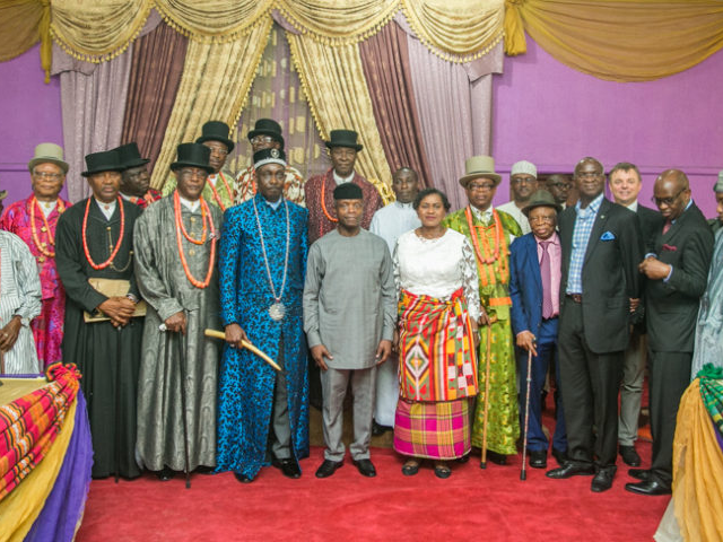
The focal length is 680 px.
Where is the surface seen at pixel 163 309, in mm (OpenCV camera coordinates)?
(-1136, 224, 3969)

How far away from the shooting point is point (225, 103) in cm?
637

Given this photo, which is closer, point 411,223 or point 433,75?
point 411,223

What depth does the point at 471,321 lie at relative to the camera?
4.14 meters

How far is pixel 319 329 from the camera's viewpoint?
4128mm

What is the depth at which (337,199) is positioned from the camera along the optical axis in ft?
13.5

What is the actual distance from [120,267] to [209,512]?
1.54 meters

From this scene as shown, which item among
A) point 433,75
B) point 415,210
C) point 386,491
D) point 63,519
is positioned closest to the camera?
point 63,519

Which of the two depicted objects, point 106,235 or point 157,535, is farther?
point 106,235

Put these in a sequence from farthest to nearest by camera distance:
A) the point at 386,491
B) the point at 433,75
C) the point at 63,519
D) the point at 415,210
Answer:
the point at 433,75
the point at 415,210
the point at 386,491
the point at 63,519

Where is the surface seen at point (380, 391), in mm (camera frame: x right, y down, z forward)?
(130, 827, 4690)

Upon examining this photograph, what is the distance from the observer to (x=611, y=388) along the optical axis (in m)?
3.92

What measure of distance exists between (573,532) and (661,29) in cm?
532

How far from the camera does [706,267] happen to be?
3.62 meters

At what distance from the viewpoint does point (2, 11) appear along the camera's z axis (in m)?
6.48

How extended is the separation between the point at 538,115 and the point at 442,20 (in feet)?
4.33

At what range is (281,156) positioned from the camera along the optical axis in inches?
166

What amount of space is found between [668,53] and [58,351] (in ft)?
19.8

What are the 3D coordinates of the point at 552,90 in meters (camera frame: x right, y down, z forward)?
(1.89, -1.78, 6.65)

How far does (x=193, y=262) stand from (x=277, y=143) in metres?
1.29

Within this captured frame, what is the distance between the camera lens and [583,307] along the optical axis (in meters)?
3.87

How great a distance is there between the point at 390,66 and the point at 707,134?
3.27 meters

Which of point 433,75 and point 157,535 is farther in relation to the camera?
point 433,75
